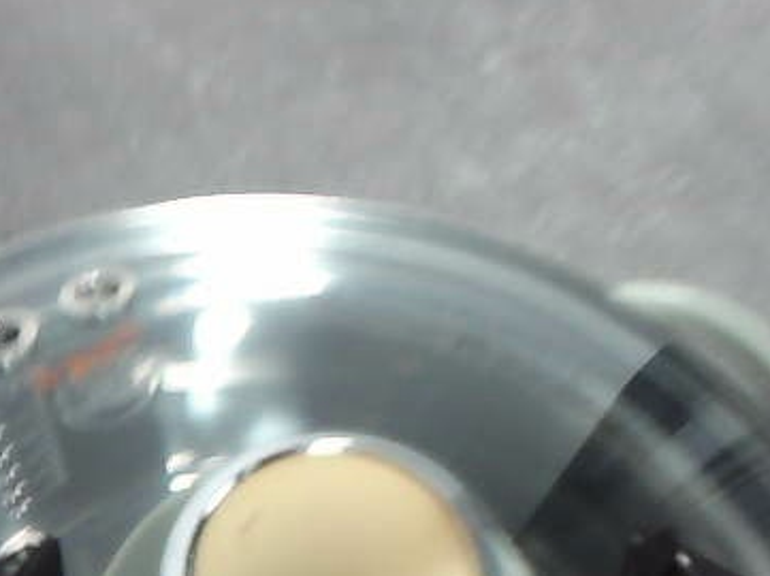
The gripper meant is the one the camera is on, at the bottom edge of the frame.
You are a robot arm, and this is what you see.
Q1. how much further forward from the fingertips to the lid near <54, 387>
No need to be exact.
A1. 9 centimeters

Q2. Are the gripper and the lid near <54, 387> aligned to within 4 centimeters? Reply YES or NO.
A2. NO

